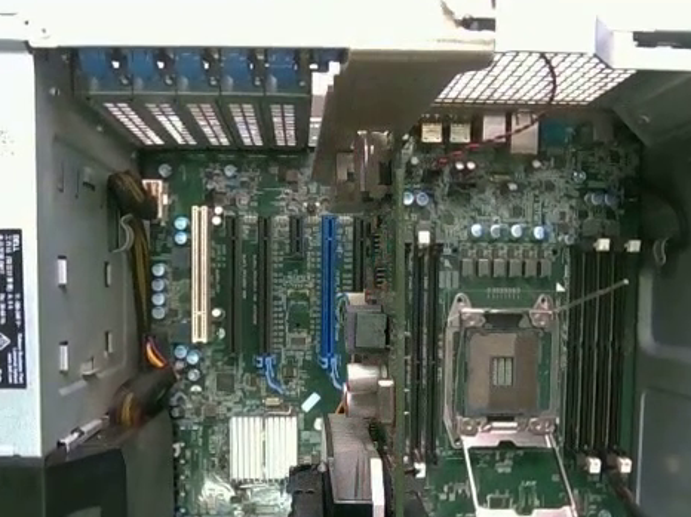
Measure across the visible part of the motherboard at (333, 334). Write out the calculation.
Physical size ≈ 31.3 cm
Opposite edges: (156, 334), (629, 334)
Size in the image = 629 - 156 = 473 px
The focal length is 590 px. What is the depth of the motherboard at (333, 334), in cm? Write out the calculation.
Depth = focal length * physical size / size in the image = 590 * 31.3 / 473 = 39.0 cm
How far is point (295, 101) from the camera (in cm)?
28.0
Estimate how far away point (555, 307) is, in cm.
38.7
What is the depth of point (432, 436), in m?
0.384
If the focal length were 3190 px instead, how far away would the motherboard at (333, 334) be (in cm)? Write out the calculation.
Depth = focal length * physical size / size in the image = 3190 * 31.3 / 473 = 211.1 cm
